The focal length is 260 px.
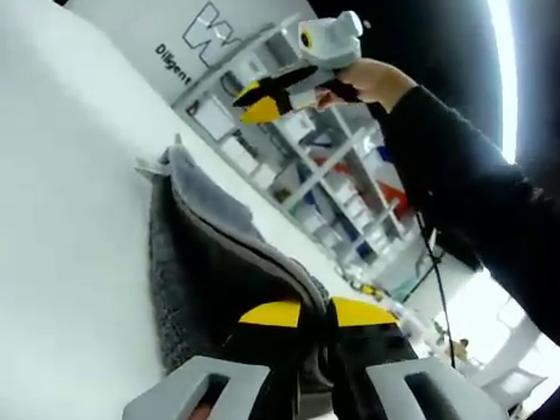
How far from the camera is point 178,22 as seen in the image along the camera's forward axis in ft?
6.244

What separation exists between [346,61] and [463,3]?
7.087 ft

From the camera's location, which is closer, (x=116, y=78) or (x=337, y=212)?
(x=116, y=78)

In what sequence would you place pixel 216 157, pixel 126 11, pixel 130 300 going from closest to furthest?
pixel 130 300 → pixel 216 157 → pixel 126 11

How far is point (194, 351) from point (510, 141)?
8.385 feet

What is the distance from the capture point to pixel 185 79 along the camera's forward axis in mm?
2272

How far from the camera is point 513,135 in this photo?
1.446m

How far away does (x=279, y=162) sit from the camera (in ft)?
10.741

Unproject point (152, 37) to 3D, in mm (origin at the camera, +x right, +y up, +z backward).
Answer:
(-1308, 1606, -1868)

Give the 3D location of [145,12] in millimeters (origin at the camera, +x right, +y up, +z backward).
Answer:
(-1378, 1798, -1673)

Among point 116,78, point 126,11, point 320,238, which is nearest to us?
point 116,78

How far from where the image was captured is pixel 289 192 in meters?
3.521

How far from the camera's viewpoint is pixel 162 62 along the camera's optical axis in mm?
2070

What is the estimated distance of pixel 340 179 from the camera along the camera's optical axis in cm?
325.9

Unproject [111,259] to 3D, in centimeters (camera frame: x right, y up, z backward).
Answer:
(-9.4, -2.9, -11.9)

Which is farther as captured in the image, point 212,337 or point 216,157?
point 216,157

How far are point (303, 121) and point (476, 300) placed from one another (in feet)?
17.439

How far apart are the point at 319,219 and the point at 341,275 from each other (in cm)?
216.5

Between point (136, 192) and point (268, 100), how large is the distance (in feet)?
0.626

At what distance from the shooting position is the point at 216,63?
232.3 cm

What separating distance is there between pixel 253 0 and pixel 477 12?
7.274 ft

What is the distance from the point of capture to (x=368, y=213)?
12.106 ft

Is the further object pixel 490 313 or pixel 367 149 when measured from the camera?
pixel 490 313
